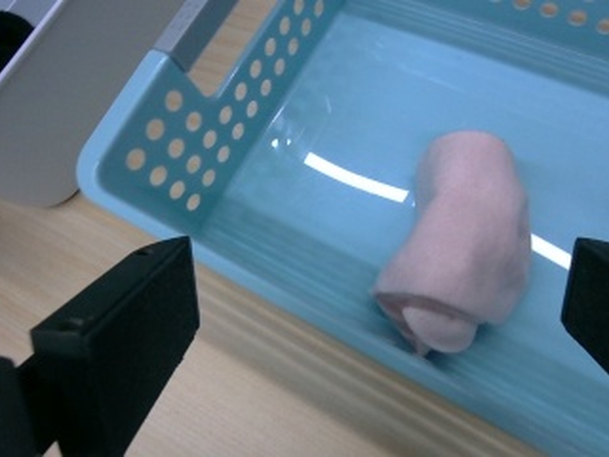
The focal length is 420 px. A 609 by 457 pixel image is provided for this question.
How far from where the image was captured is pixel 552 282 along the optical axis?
7.48 inches

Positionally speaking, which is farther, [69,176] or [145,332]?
[69,176]

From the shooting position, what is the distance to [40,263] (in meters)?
0.257

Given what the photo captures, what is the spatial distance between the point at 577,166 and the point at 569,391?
0.112 metres

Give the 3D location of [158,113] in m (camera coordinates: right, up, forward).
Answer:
(-0.060, 0.048, 0.179)

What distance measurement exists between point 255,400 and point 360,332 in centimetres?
10.7

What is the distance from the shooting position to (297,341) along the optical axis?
21.1 centimetres

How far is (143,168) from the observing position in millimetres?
183

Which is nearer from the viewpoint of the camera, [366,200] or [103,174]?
[103,174]

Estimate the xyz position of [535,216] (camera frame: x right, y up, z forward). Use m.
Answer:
(0.118, 0.006, 0.201)

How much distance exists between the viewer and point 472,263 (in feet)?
0.505

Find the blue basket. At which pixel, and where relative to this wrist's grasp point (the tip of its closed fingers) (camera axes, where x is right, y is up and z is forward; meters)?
(177, 143), offset (-0.077, 0.045, 0.084)

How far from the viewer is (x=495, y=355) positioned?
7.32 inches

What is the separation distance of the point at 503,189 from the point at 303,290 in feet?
0.355

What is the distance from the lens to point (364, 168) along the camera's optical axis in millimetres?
228

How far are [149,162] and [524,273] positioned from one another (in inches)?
6.62

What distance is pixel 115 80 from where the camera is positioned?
0.810 ft

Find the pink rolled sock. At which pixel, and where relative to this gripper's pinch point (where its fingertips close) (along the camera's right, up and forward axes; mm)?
(463, 250), offset (42, -2, 44)

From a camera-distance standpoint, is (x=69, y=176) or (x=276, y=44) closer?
(x=276, y=44)
